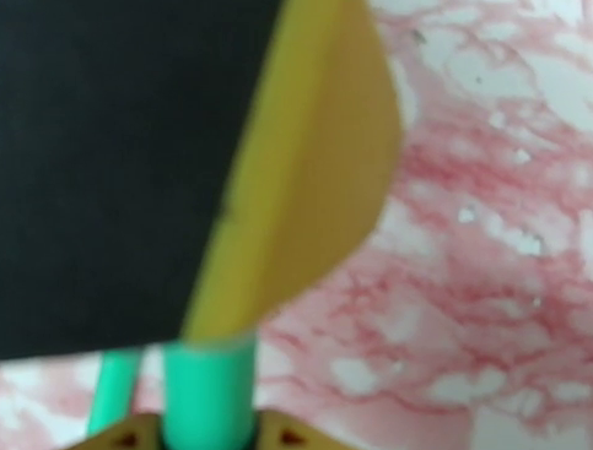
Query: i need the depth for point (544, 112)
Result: I'd say 0.203 metres.
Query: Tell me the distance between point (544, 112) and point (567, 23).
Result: The distance is about 0.056 metres.
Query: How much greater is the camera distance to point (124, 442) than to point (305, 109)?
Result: 0.037 metres, approximately.
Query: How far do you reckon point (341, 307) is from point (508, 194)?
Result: The distance is about 0.082 metres.
